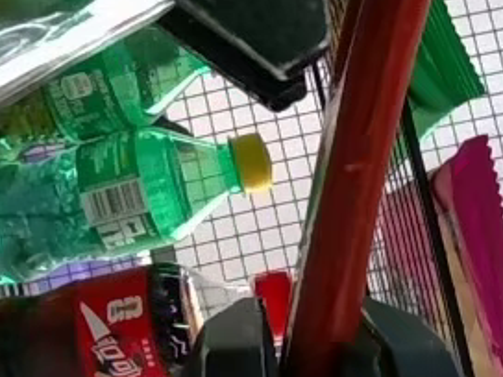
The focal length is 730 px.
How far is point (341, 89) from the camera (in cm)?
8.0
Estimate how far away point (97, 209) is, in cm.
35.6
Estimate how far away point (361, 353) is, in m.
0.082
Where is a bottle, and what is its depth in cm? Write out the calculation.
Pixel: (128, 193)
Opposite edges: (100, 140), (127, 251)
Size in the image = sqrt((127 - 100)**2 + (251 - 140)**2) = 114 px
Physical size ~ 5.7 cm
Depth = focal length * physical size / size in the image = 730 * 5.7 / 114 = 36.5 cm
